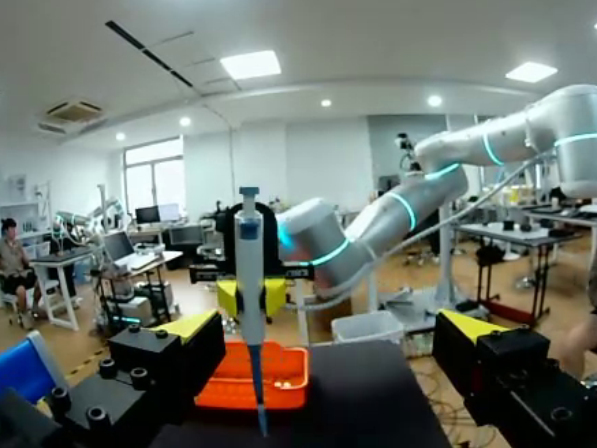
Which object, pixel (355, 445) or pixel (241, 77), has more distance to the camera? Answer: Pixel (241, 77).
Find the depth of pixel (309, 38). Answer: 2.41 m.
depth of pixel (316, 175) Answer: 5.20 m.
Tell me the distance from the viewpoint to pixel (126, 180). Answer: 5.25 m.
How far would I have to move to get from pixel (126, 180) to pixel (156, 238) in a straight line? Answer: 1.45 m.
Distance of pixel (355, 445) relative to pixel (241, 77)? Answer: 3.51 m.
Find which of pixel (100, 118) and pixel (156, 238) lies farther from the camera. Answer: Pixel (156, 238).
